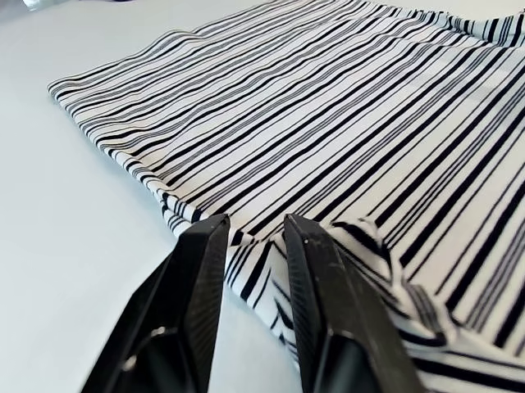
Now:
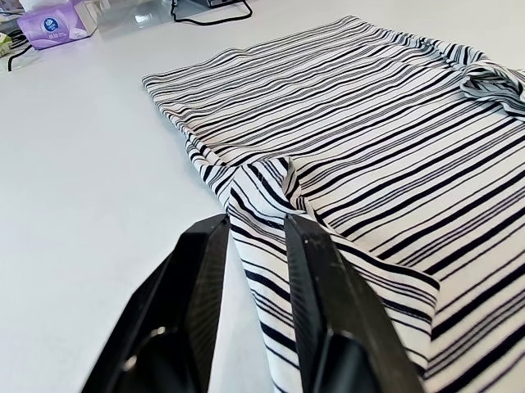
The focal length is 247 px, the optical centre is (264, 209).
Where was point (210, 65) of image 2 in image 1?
[149, 57]
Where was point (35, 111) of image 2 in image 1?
out of view
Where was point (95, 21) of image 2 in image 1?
out of view
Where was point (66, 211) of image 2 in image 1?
out of view
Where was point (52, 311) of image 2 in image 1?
out of view
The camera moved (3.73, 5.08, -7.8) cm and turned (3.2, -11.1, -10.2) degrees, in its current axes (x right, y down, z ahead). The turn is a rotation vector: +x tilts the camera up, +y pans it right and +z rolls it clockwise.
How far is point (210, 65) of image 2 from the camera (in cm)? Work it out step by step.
Same point in image 1: (149, 57)
Lens distortion: small
Corrected for the turn = (149, 57) rotated by (-3.2, 11.1, 10.2) degrees = (230, 71)
Parallax in x = 230 − 210 = 20 px
Pixels from centre = 230 − 264 = -34 px
Depth = (focal length × move right − pixels from centre × move ahead) ÷ parallax = (247 × 3.73 − (-34) × (-7.8)) ÷ 20 = (921.31 − 265.2) ÷ 20 = 656.11 ÷ 20 = 32.8 cm
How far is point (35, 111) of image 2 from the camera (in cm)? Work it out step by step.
Same point in image 1: out of view, so can't triangulate
Estimated depth ≈ 31.1 cm
